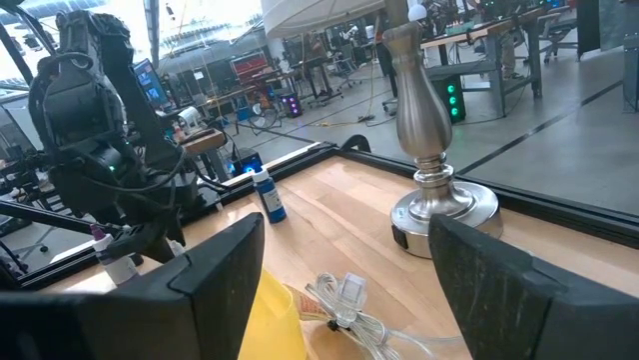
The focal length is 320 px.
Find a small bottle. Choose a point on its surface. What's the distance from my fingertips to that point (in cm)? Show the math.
Where the fingertips would meet: pixel (351, 235), depth ≈ 10.9 cm
Small bottle: pixel (263, 180), depth ≈ 56.7 cm
Ahead = object depth - fingertip depth = 56.7 - 10.9 = 45.8 cm
Right of the fingertips ≈ -11.1 cm
Down from the fingertips ≈ -1.8 cm
Distance = sqrt(ahead^2 + right^2 + down^2) = sqrt(45.8^2 + (-11.1)^2 + (-1.8)^2) = 47.2 cm
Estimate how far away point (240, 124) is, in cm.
428.0
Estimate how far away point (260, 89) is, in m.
4.297
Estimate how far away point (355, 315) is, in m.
0.303
